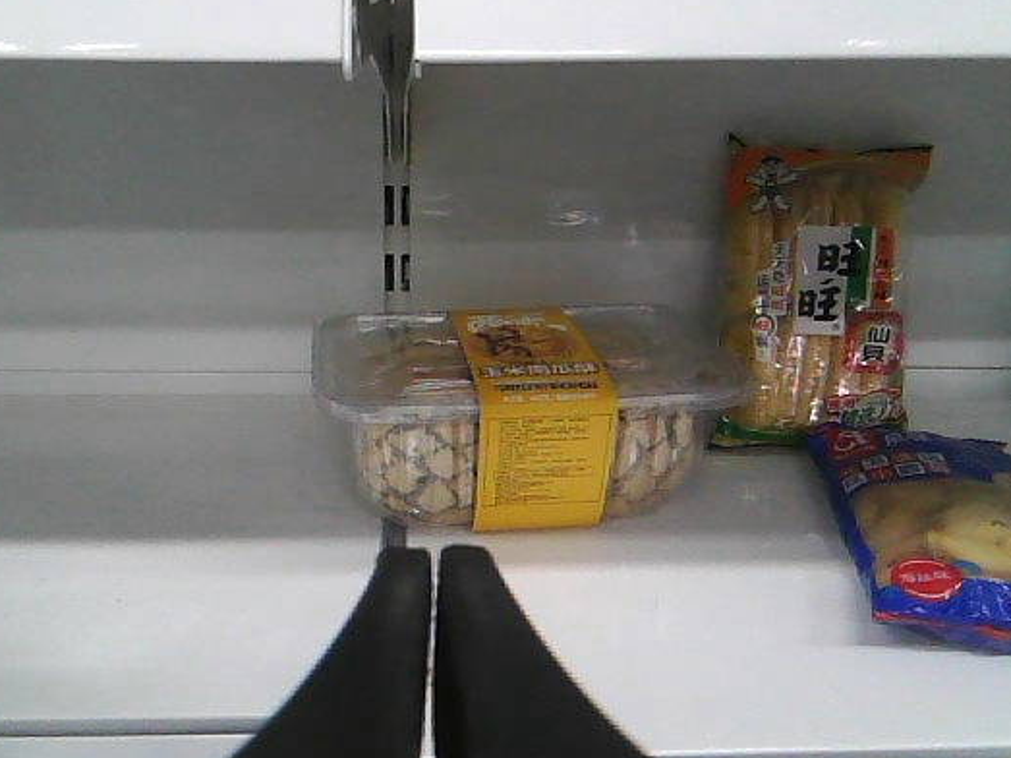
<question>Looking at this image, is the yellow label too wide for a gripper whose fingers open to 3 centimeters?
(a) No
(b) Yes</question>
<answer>b</answer>
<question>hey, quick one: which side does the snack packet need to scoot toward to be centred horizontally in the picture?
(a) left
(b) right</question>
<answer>a</answer>
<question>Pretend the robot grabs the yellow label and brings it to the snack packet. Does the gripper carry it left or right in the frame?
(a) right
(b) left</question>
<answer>a</answer>
